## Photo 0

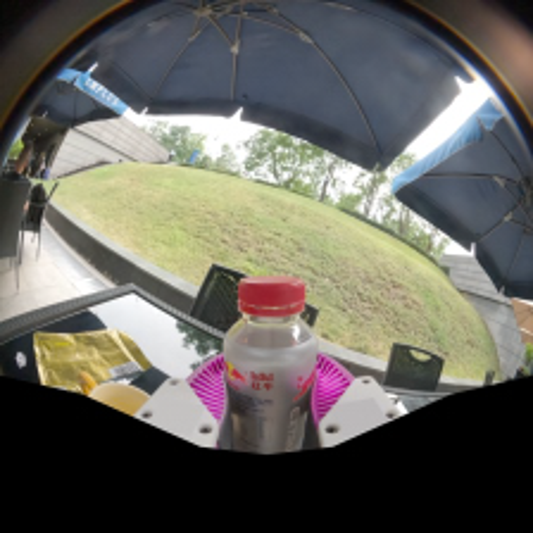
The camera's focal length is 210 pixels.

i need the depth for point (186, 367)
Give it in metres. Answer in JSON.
{"estimate_m": 0.36}

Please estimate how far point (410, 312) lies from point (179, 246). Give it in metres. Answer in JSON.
{"estimate_m": 4.26}

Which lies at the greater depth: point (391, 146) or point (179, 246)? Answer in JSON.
{"estimate": "point (179, 246)"}

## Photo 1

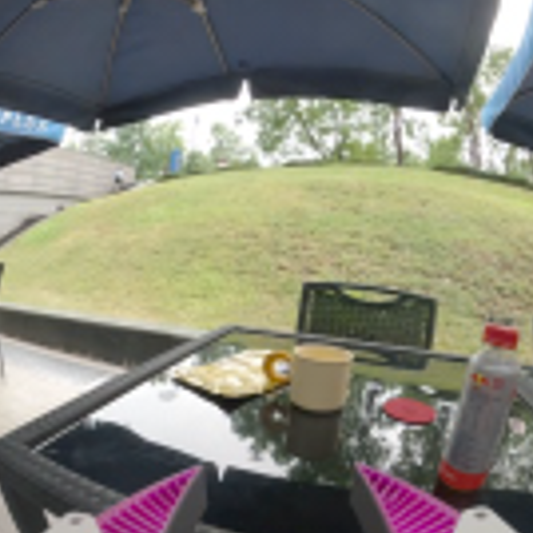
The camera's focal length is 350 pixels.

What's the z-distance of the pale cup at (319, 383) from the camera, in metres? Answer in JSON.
{"estimate_m": 0.46}

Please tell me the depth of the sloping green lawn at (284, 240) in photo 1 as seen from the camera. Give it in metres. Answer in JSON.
{"estimate_m": 4.12}

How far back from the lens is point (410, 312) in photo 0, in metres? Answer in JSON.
{"estimate_m": 3.23}

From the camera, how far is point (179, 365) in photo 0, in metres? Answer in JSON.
{"estimate_m": 0.36}

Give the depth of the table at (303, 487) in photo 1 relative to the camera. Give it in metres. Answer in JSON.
{"estimate_m": 0.29}

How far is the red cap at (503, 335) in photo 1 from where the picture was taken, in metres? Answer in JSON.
{"estimate_m": 0.28}

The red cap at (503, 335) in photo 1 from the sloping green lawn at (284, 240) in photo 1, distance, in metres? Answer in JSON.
{"estimate_m": 3.86}

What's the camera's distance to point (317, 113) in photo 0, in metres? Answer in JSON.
{"estimate_m": 1.24}

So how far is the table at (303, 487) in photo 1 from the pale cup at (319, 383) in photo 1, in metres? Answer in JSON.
{"estimate_m": 0.18}

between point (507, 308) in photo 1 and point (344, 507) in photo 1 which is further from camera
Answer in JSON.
{"estimate": "point (507, 308) in photo 1"}

